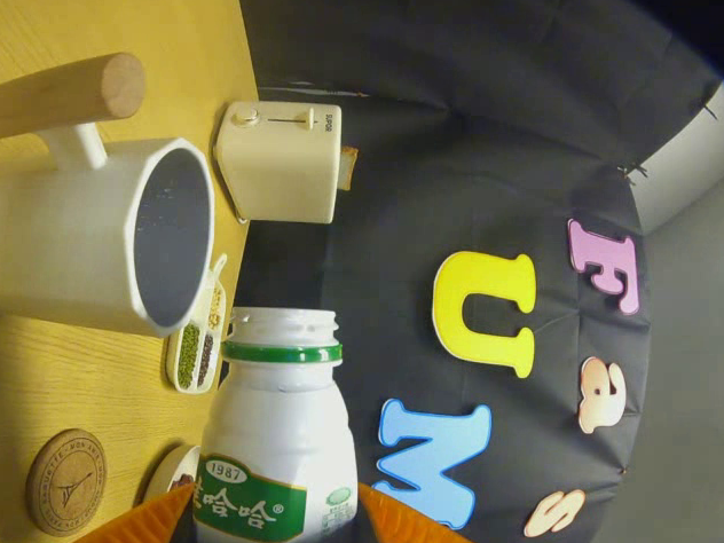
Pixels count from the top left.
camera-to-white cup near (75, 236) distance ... 9.1 centimetres
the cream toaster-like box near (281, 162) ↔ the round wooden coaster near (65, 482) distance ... 43.2 centimetres
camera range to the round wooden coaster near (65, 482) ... 15.3 centimetres
